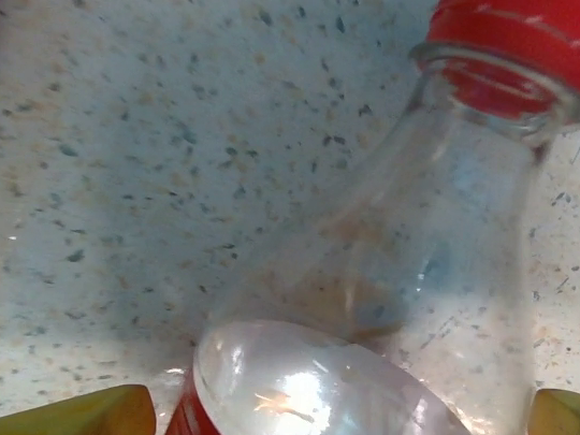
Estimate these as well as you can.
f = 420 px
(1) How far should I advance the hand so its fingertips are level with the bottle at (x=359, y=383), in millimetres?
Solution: The bottle at (x=359, y=383): 8 mm.
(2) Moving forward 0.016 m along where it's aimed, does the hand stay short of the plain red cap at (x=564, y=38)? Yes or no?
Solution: yes
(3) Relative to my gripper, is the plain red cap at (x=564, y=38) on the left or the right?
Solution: Easy: right.
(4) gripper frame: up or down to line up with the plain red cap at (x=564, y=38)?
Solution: Move up.
